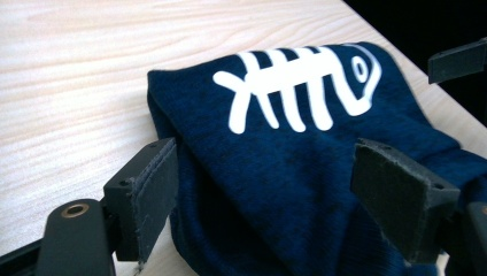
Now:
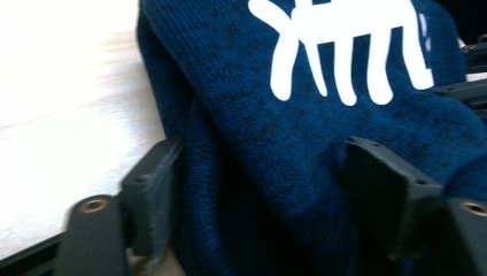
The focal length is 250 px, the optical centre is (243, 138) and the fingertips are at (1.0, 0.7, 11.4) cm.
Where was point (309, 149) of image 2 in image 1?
[262, 163]
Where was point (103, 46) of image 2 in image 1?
[124, 109]
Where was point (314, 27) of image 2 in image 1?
[262, 83]
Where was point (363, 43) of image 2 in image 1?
[302, 88]
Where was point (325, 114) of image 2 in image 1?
[277, 139]
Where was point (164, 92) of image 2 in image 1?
[164, 136]
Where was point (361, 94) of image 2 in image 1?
[308, 124]
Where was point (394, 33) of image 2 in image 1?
[325, 79]
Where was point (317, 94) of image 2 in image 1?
[268, 127]
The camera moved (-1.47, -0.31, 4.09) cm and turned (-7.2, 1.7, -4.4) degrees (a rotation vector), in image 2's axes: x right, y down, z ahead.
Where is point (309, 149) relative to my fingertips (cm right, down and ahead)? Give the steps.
In image 1: (262, 163)
Lens distortion: small
Corrected for the turn = (262, 163) rotated by (7.2, -1.7, 4.4) degrees = (254, 133)
Shift in x = 254 − 309 = -55 px
Pixels from centre = 254 − 243 = 11 px
Depth = (focal length × move right − pixels from centre × move ahead) / shift = (250 × (-1.47) − 11 × 4.09) / (-55) = (-367.5 − 44.99) / (-55) = -412.49 / (-55) = 7.5 cm
Right of the camera = (x − centre x) × depth / focal length = (309 − 243) × 7.5 / 250 = 2.0 cm
Down from the camera = (y − centre y) × depth / focal length = (149 − 138) × 7.5 / 250 = 0.3 cm
From the fingertips = (right, down, depth) − fingertips = (2.0, 0.3, 7.5) − (1.0, 0.7, 11.4) = (1.0, -0.4, -3.9) cm
Between the fingers? maybe
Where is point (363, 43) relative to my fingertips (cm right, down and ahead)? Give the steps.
In image 1: (302, 88)
Lens distortion: small
Corrected for the turn = (302, 88) rotated by (7.2, -1.7, 4.4) degrees = (301, 59)
Shift in x = 301 − 363 = -62 px
Pixels from centre = 301 − 243 = 58 px
Depth = (focal length × move right − pixels from centre × move ahead) / shift = (250 × (-1.47) − 58 × 4.09) / (-62) = (-367.5 − 237.22) / (-62) = -604.72 / (-62) = 9.8 cm
Right of the camera = (x − centre x) × depth / focal length = (363 − 243) × 9.8 / 250 = 4.7 cm
Down from the camera = (y − centre y) × depth / focal length = (43 − 138) × 9.8 / 250 = -3.7 cm
From the fingertips = (right, down, depth) − fingertips = (4.7, -3.7, 9.8) − (1.0, 0.7, 11.4) = (3.7, -4.4, -1.6) cm
Between the fingers? no
